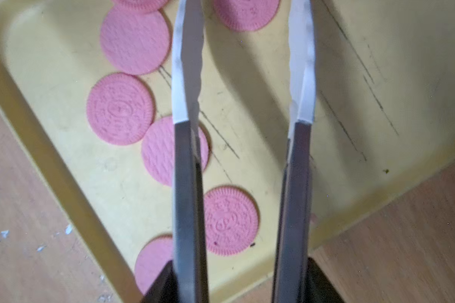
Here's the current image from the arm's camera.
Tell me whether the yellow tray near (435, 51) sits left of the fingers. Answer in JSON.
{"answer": false}
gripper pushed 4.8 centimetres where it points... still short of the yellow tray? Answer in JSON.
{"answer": true}
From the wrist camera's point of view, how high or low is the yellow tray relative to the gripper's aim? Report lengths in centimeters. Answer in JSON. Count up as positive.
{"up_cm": 5.5}
